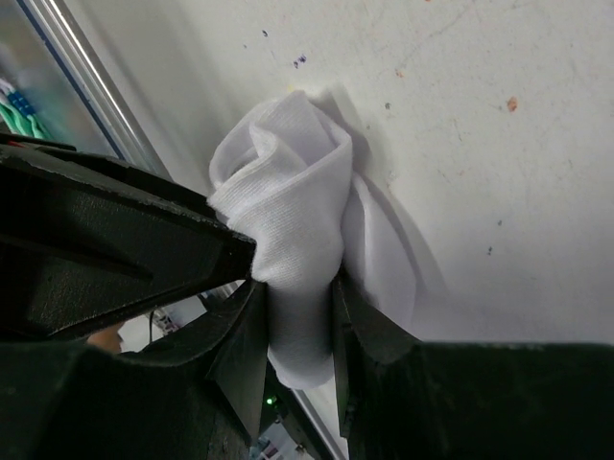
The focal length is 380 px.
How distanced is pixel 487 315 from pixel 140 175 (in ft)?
0.473

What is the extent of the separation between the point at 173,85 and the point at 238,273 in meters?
0.115

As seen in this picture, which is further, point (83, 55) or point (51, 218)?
point (83, 55)

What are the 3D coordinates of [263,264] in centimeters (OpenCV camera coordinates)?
(-1.6, 1.2, 11.8)

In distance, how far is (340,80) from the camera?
0.106 meters

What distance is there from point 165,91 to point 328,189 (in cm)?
13.0

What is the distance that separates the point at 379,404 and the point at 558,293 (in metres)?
0.066

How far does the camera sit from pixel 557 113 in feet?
0.233

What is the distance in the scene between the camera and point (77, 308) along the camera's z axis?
0.386 feet

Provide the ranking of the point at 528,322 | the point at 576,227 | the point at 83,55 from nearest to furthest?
the point at 576,227 < the point at 528,322 < the point at 83,55

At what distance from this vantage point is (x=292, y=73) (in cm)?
11.8

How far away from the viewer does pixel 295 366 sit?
0.441 ft

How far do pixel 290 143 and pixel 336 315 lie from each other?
2.06 inches

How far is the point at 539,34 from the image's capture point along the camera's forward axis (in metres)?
0.067

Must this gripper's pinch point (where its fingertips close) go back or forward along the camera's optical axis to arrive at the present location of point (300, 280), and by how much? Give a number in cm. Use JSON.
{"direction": "back", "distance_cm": 3.1}

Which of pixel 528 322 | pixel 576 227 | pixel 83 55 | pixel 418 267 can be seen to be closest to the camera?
pixel 576 227

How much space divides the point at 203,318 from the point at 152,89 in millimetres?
163

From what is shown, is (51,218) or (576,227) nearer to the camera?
(576,227)

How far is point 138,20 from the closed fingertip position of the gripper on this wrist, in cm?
14.1

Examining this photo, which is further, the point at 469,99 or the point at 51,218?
the point at 51,218

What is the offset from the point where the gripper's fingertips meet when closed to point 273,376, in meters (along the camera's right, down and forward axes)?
(-0.031, 0.112, 0.182)

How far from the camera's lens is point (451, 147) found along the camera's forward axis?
0.301 feet

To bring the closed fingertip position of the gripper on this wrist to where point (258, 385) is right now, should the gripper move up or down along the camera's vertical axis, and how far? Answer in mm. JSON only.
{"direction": "down", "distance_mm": 28}

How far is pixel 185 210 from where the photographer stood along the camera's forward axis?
0.122 meters

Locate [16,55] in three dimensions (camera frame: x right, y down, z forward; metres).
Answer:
(-0.339, -0.197, 0.424)

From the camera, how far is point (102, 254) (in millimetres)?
115

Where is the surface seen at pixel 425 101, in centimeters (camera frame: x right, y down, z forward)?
(2.7, -3.0, 9.0)
